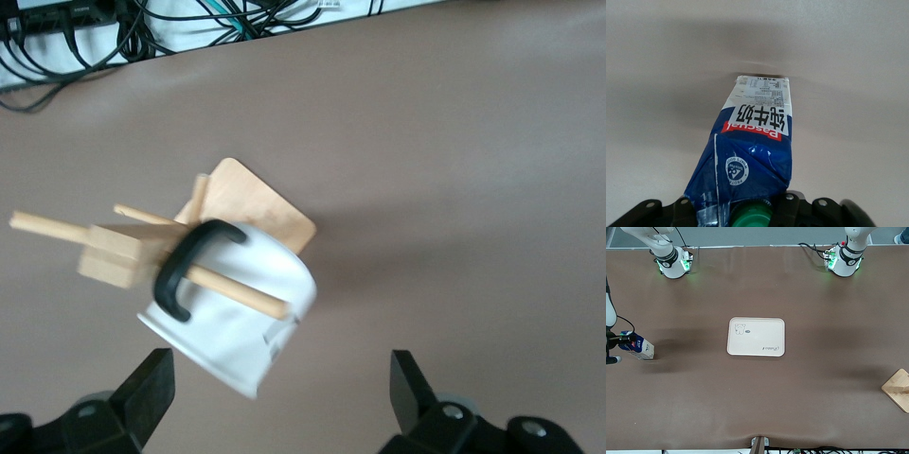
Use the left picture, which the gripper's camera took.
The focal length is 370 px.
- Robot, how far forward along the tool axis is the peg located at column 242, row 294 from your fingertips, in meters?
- Around 0.025 m.
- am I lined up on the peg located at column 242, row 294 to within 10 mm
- No.
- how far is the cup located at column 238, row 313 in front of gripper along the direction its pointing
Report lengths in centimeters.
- Around 5.5 cm.
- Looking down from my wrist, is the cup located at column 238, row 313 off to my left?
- Yes.
